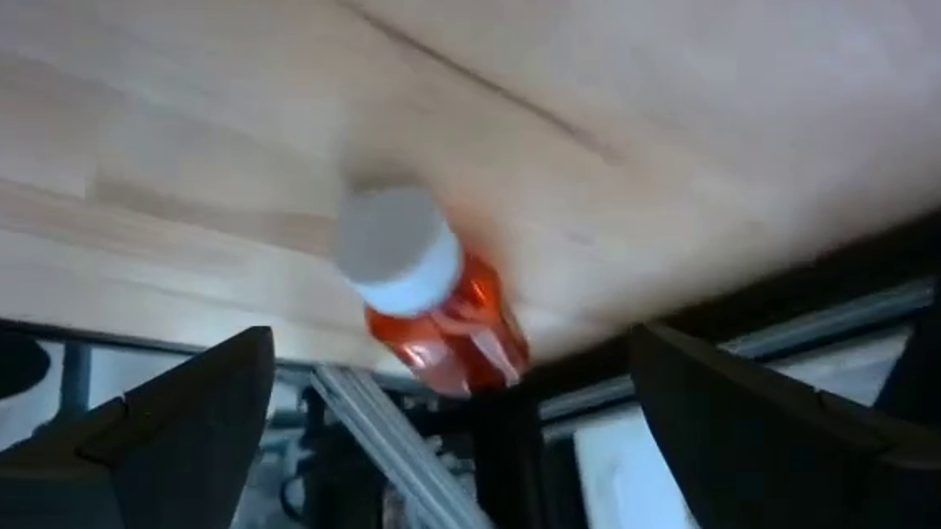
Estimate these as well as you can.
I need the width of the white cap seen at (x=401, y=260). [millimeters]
29

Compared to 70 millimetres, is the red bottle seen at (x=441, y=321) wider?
no

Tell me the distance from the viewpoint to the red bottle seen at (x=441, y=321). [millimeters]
158

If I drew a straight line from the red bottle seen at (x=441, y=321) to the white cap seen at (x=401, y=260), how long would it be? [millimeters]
32

